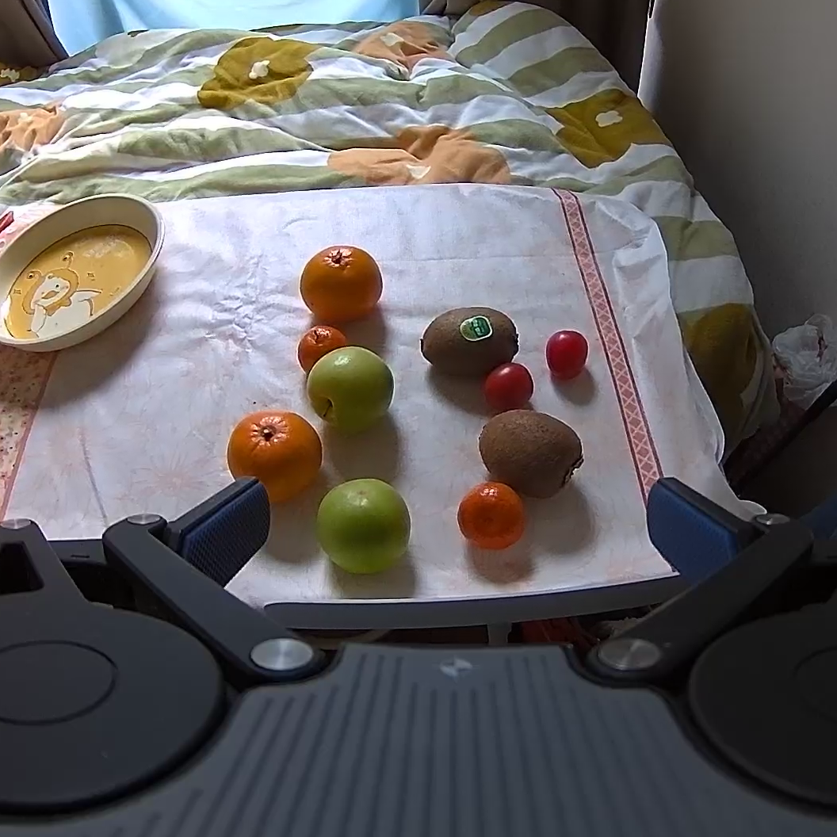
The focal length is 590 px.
1. To increase the gap between the small orange at column 491, row 514 and the green apple by moving only the small orange at column 491, row 514, do I sweep it left or right in the image?
Right
2. If the image were flipped only top to bottom, which side of the big orange at column 340, row 284 would the plain kiwi be on, right or left?
Right
3. Pulling a string tight with the big orange at column 340, row 284 as the anchor and the small orange at column 491, row 514 as the far end, which way does it stretch in the image, left or right?
Right
4. With the camera turned upside down around its lens axis, which side of the plain kiwi would the tiny orange at column 320, row 348 be on, left or right?
Right
